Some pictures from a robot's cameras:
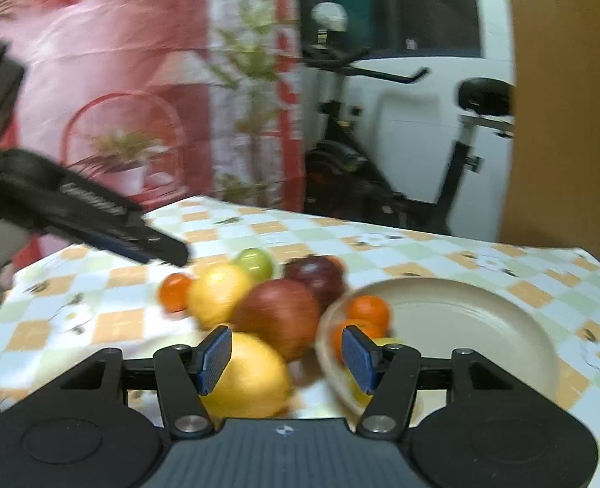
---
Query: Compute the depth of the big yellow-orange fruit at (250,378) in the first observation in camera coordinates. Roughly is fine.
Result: 168 millimetres
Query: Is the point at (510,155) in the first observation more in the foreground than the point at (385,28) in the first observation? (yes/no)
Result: yes
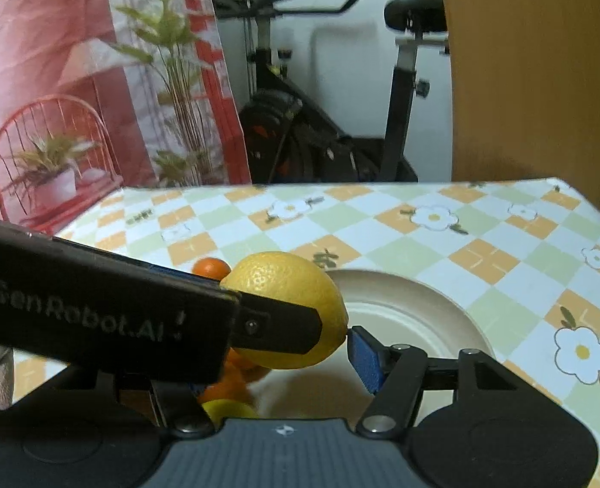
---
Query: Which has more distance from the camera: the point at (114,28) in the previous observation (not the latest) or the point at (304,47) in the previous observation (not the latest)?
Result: the point at (304,47) in the previous observation (not the latest)
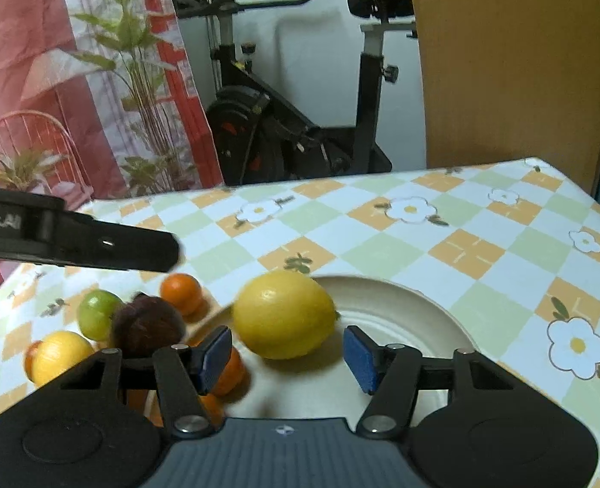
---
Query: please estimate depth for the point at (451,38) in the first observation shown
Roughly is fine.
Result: 1080 millimetres
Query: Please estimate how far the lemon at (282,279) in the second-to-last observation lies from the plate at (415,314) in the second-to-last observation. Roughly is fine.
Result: 129 millimetres
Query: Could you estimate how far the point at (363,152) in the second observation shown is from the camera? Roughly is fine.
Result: 1037 millimetres
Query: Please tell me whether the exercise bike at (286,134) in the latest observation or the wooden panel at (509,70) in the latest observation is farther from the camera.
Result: the exercise bike
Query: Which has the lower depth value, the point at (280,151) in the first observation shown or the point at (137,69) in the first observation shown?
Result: the point at (137,69) in the first observation shown
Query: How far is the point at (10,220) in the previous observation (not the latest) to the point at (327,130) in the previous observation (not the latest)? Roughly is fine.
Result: 1070 millimetres
